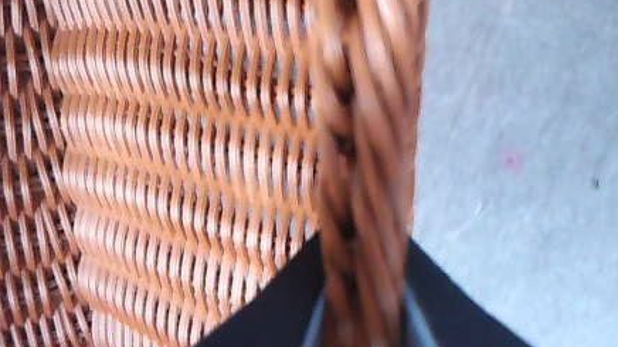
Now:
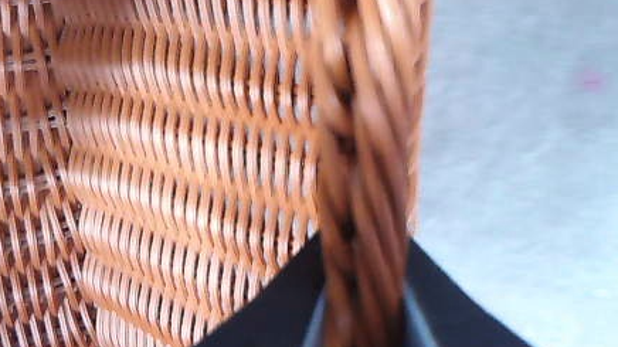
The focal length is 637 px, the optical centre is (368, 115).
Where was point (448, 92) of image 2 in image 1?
hidden
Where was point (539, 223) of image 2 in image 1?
hidden
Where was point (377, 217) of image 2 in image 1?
moved
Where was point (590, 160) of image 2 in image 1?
[511, 242]
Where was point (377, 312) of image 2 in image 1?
on the gripper
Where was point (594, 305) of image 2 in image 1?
out of view
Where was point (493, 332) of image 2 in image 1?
on the gripper
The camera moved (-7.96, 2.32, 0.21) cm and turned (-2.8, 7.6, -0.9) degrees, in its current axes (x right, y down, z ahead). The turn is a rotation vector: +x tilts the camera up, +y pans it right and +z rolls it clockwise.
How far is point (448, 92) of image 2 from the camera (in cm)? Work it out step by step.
In image 1: hidden, so can't triangulate
Estimated depth ≈ 30.8 cm
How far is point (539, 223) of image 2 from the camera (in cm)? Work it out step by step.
In image 1: hidden, so can't triangulate
Estimated depth ≈ 31.1 cm
